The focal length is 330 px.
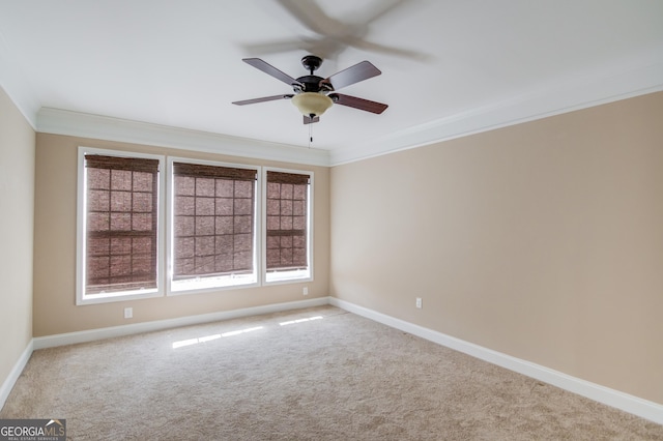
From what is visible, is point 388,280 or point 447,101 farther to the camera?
point 388,280

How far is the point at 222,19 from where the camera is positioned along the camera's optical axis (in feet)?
6.65

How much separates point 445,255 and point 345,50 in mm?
2524

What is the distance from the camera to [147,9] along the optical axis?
193 cm

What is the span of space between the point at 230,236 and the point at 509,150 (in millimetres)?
3710

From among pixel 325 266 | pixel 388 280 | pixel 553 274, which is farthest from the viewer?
pixel 325 266

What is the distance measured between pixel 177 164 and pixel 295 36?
293 cm

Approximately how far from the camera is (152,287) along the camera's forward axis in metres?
4.31

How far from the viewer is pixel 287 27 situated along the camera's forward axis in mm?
2107

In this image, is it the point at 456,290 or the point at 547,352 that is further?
the point at 456,290

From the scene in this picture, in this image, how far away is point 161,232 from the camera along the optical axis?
4.33 metres

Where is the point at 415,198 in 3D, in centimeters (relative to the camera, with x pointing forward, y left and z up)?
(422, -107, 28)

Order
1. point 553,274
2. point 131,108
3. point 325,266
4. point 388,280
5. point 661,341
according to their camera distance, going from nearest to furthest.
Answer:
point 661,341
point 553,274
point 131,108
point 388,280
point 325,266

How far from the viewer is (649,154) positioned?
2.45 m

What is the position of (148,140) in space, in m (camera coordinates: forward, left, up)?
(4.25, 2.33, 1.02)

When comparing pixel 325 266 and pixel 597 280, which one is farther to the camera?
pixel 325 266

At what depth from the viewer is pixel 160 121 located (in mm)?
4078

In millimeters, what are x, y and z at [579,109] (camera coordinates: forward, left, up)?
(2811, -2096, 941)

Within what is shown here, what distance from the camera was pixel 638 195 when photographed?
2.50m

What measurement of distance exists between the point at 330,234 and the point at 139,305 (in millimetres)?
3009

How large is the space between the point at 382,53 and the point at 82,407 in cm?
348

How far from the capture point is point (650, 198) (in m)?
2.45

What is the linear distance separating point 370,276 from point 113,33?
3976mm
